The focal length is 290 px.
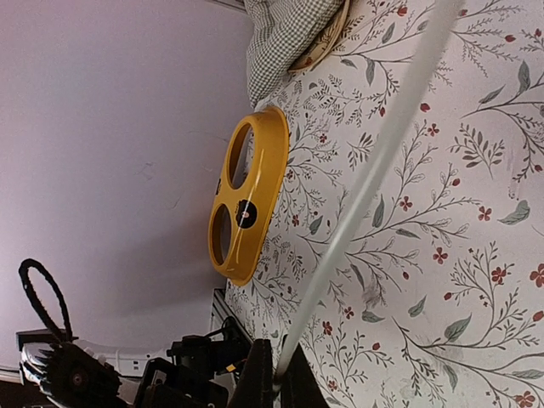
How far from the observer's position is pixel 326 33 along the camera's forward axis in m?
0.376

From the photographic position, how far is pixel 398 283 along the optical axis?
257 mm

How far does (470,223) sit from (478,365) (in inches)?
4.65

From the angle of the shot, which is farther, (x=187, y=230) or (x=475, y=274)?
(x=187, y=230)

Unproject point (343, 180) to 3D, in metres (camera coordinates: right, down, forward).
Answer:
(0.085, -0.026, 0.344)

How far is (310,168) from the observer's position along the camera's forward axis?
409mm

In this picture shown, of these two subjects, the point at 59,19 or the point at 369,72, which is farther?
the point at 59,19

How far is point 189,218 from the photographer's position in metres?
0.670

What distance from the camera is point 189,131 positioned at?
25.02 inches

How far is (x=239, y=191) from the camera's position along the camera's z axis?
0.521 metres

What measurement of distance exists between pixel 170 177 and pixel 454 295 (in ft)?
1.952

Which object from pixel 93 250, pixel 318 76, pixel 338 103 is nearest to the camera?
pixel 338 103

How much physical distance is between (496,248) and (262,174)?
0.368 m

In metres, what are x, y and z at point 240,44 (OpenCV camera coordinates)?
(-0.081, -0.395, 0.651)

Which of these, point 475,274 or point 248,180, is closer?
point 475,274

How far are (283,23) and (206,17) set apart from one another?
33.8cm

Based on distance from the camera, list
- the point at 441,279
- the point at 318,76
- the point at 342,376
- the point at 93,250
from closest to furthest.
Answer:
1. the point at 441,279
2. the point at 342,376
3. the point at 318,76
4. the point at 93,250

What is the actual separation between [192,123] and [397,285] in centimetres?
55.4

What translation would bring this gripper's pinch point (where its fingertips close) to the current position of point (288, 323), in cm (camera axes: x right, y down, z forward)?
(2.1, 13.0, 31.8)

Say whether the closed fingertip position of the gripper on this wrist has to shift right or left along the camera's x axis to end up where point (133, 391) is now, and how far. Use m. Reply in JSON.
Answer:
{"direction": "left", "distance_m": 0.101}

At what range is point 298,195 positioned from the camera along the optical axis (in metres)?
0.429

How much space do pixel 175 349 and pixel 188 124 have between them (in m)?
0.476

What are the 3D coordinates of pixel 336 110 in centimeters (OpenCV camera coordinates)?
(8.4, -12.2, 36.8)

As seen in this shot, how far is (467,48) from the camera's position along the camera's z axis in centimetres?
19.8

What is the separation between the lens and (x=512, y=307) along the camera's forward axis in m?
0.154

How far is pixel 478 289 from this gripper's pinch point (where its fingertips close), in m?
0.185

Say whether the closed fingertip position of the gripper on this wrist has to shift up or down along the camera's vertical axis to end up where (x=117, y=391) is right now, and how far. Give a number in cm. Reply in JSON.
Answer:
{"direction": "down", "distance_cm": 6.6}
